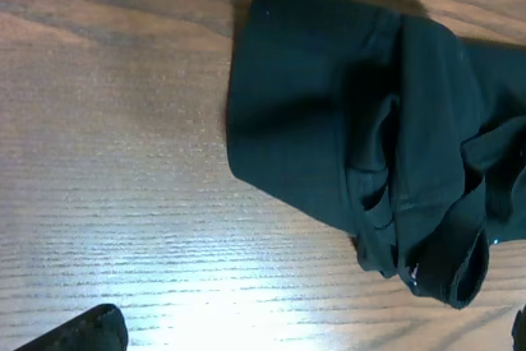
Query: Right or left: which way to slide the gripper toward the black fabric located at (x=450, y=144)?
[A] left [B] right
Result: [B]
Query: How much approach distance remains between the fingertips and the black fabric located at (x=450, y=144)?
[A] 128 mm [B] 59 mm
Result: [A]
